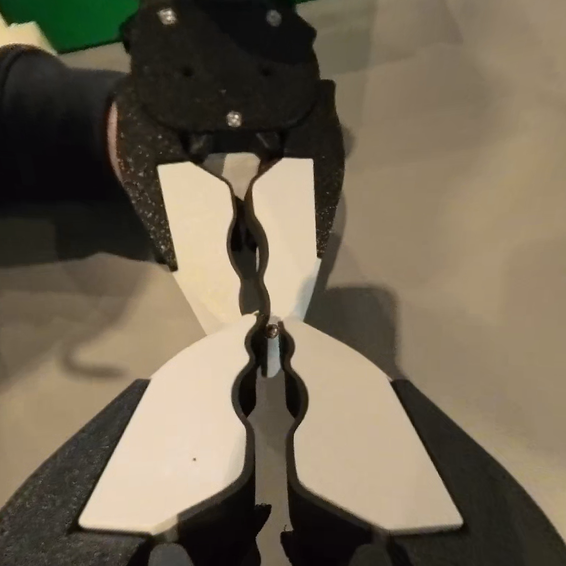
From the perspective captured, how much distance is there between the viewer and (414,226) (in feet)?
0.848

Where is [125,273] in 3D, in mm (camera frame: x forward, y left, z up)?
(248, 102, 4)

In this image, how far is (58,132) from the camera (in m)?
0.223

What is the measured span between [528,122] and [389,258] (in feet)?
0.472

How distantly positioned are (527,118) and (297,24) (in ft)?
0.669

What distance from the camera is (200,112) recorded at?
0.159 meters

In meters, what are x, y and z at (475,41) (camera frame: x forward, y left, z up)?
(0.329, -0.141, 0.173)

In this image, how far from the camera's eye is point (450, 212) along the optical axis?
262mm

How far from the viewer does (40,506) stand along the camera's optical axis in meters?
0.058

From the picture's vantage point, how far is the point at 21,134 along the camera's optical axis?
22.4cm

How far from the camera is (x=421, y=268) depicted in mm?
245

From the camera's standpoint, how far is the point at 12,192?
253mm

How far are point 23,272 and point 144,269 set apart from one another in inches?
3.16

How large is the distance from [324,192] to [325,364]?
92 millimetres

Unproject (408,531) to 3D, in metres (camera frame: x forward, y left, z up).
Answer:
(0.057, -0.020, -0.040)

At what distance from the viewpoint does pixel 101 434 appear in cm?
7.3
